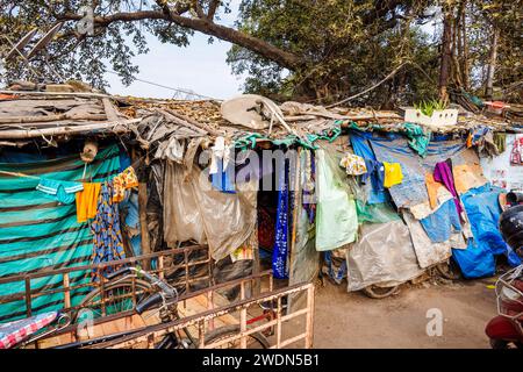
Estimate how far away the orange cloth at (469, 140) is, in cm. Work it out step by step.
Edge pixels: (469, 133), (468, 148)
Actual size ≈ 30.0 cm
Size in pixels = √((469 - 468)² + (148 - 133)²) = 15 px
Focal length ≈ 350 px
Depth = focal length × actual size / size in pixels = 350 × 30.0 / 15 = 700.0 cm
